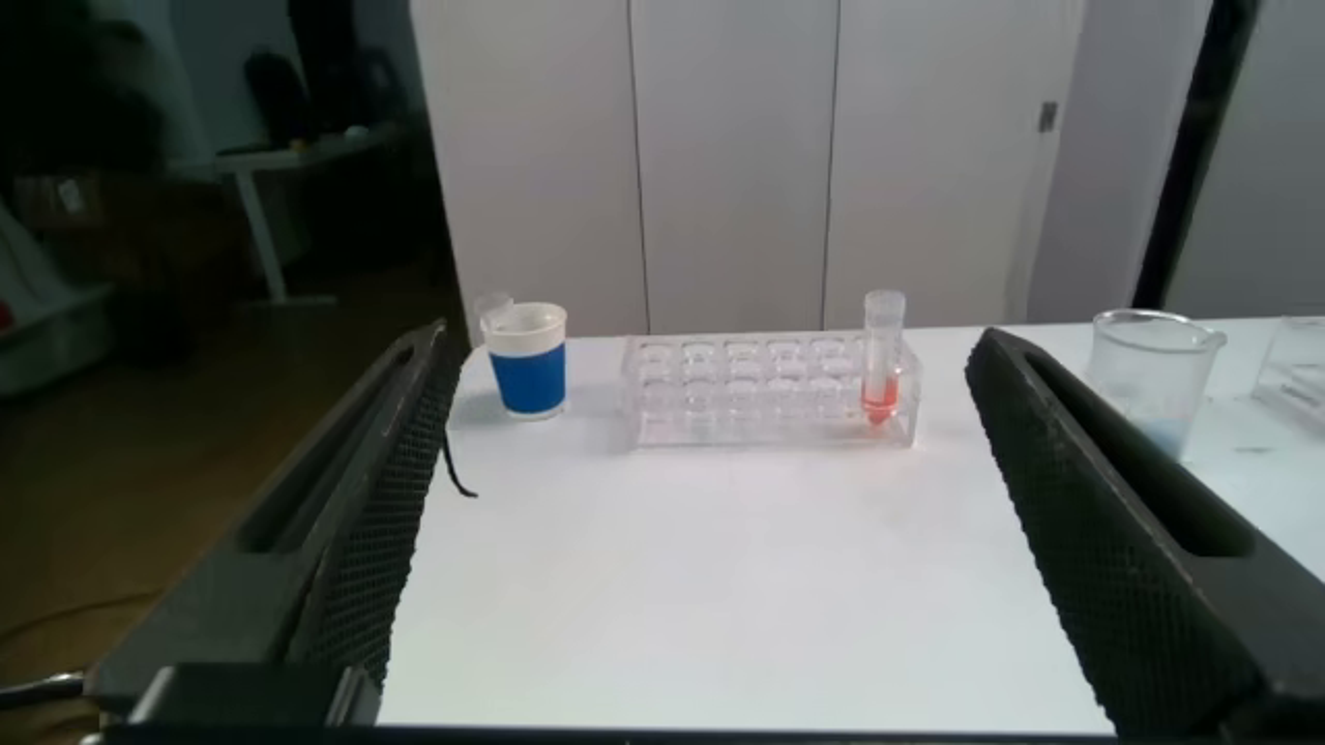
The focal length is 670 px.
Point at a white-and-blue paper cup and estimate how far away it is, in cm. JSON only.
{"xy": [522, 328], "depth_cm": 62.1}
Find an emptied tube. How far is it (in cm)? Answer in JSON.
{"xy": [885, 301], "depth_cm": 51.8}
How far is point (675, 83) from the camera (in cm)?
130.1
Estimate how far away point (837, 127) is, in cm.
133.1
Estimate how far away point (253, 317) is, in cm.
311.2
